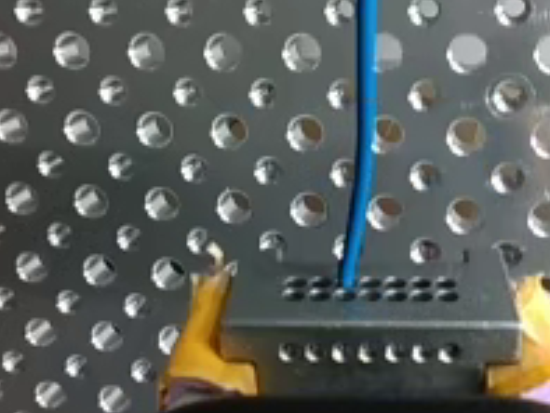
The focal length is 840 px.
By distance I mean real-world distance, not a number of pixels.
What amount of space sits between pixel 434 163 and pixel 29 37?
10.8 centimetres

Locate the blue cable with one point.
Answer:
(364,40)

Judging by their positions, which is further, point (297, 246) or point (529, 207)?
point (297, 246)

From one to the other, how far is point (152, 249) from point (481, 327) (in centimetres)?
13.8

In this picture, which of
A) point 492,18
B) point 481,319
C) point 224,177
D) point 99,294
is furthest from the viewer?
point 99,294

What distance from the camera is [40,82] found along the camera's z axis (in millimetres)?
227

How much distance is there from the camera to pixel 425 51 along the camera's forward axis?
0.641 feet

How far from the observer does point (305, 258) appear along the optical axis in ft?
0.725

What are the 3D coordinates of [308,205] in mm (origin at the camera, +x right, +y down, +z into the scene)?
(9, 0, 218)

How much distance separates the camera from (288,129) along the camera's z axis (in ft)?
0.693

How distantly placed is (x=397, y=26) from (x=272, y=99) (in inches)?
1.45

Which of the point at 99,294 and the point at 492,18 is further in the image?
the point at 99,294

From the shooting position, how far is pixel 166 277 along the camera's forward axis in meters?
0.236

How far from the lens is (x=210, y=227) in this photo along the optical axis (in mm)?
225

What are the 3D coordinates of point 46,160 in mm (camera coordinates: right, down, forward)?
(-61, -12, 232)

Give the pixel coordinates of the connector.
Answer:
(369, 302)

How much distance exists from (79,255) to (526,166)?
123 mm

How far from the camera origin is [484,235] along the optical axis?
8.09 inches

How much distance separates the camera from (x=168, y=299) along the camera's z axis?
0.236 meters
